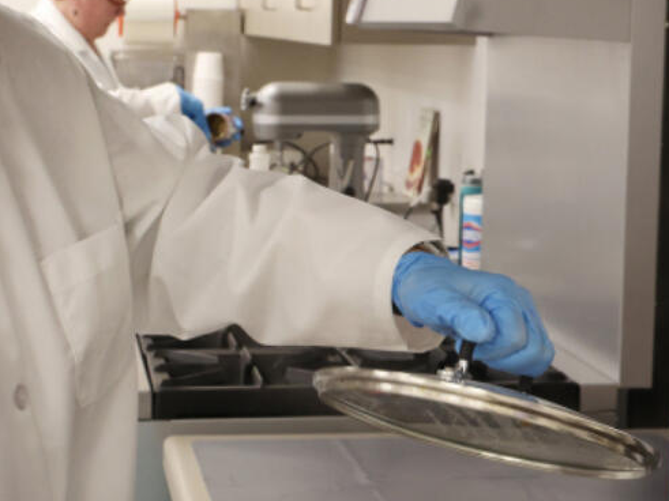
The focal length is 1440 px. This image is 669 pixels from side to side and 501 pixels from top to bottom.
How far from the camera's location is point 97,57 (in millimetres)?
4165

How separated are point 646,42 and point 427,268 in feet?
1.98

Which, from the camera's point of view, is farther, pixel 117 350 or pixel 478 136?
pixel 478 136

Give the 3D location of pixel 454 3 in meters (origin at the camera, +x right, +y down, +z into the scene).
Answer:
(0.14, -0.28, 1.65)

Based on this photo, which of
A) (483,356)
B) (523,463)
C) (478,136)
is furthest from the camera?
(478,136)

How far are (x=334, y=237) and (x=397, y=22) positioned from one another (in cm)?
50

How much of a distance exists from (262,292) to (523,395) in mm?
480

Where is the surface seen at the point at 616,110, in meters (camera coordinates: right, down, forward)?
(0.36, -0.18, 1.87)

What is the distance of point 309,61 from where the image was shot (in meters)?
5.31

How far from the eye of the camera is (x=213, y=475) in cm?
173

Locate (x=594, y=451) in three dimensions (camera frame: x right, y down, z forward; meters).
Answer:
(0.18, 0.14, 1.03)

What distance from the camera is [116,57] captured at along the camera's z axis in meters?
5.13

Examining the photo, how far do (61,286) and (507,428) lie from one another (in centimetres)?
46

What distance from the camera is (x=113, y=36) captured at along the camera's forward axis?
5.37m

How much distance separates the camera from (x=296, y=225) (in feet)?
4.69

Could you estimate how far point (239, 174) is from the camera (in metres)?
1.50

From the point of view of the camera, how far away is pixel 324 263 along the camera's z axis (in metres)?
1.41

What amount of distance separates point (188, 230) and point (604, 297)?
0.70 metres

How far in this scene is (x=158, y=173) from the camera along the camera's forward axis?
58.2 inches

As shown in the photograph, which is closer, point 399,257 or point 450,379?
point 450,379

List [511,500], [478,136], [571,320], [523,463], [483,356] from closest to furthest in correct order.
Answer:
[523,463]
[483,356]
[511,500]
[571,320]
[478,136]

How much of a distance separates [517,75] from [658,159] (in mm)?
507

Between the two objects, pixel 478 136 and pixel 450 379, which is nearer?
pixel 450 379
